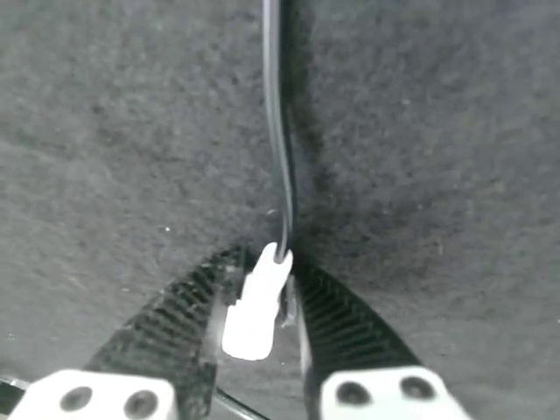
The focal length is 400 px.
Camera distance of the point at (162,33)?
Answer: 0.074 meters.
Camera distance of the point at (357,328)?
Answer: 0.093 meters.
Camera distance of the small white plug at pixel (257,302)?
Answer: 0.116 meters.
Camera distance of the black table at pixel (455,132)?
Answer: 0.077 meters.
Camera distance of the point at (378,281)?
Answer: 0.113 meters.
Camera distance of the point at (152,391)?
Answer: 0.075 meters.
